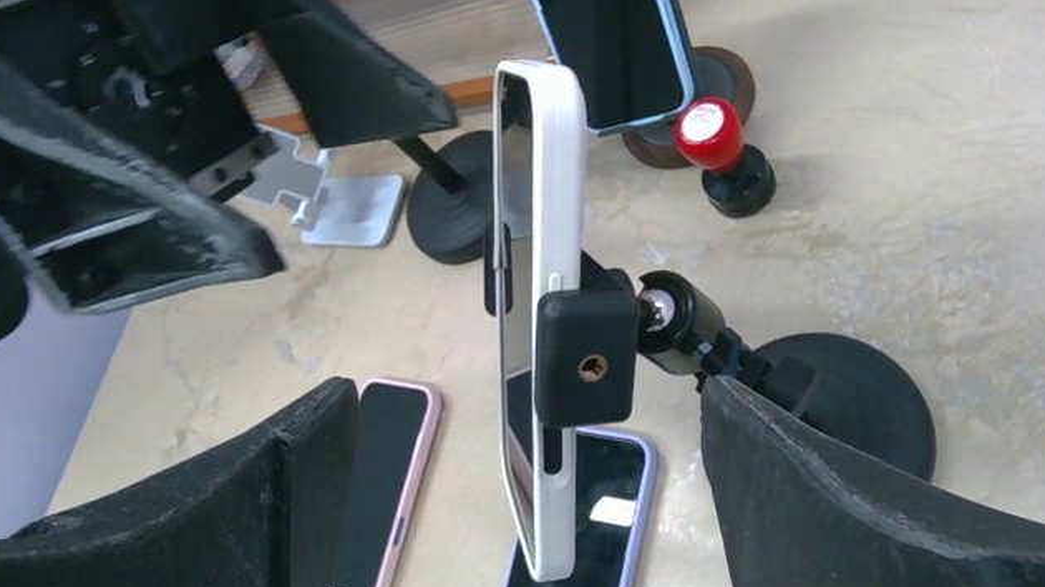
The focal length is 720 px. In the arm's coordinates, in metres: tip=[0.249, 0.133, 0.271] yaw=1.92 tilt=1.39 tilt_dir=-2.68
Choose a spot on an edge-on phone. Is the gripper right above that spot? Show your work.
Edge-on phone: pixel (541, 150)
Spot straight below the gripper: (822, 552)
Error right in the image ~ 0.003 m
Error up in the image ~ 0.063 m
Image right, in the arm's axes = (cos(yaw), sin(yaw)) = (cos(1.92), sin(1.92)) = (-0.342, 0.940)
Image up, in the arm's axes = (-sin(yaw), cos(yaw)) = (-0.940, -0.342)
Move = error right * image right + error up * image up = 0.003 * (-0.342, 0.940) + 0.063 * (-0.940, -0.342) = (-0.060, -0.019) m
New position = tip + move = (0.249, 0.133) + (-0.060, -0.019) = (0.189, 0.114) m
Distance to move = sqrt((-0.060)**2 + (-0.019)**2) = 0.063 m
Lined up (within 0.02 m)? 0.063 >= 0.02, so no
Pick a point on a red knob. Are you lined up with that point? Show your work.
Red knob: pixel (707, 125)
Spot straight below the gripper: (822, 552)
Error right in the image ~ -0.005 m
Error up in the image ~ 0.209 m
Image right, in the arm's axes = (cos(yaw), sin(yaw)) = (cos(1.92), sin(1.92)) = (-0.342, 0.940)
Image up, in the arm's axes = (-sin(yaw), cos(yaw)) = (-0.940, -0.342)
Move = error right * image right + error up * image up = -0.005 * (-0.342, 0.940) + 0.209 * (-0.940, -0.342) = (-0.195, -0.076) m
New position = tip + move = (0.249, 0.133) + (-0.195, -0.076) = (0.054, 0.057) m
Distance to move = sqrt((-0.195)**2 + (-0.076)**2) = 0.209 m
Lined up (within 0.02 m)? 0.209 >= 0.02, so no
